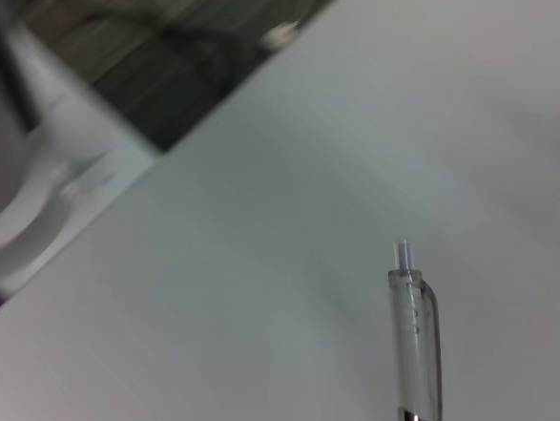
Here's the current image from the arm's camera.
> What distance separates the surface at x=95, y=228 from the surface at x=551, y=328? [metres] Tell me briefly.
About 0.200 metres apart.
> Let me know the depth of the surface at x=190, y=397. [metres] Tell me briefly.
Depth: 0.223 metres.
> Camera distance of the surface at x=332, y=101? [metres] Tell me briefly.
Approximately 0.276 metres.
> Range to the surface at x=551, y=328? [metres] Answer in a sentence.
It's roughly 0.254 metres from the lens.
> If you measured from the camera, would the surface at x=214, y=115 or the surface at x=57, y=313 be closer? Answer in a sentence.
That would be the surface at x=57, y=313.
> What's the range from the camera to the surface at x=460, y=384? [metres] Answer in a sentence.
I'd say 0.238 metres.
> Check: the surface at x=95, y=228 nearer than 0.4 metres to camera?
yes
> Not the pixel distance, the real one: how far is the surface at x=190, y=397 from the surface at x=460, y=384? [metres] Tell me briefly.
About 0.109 metres, straight-line.
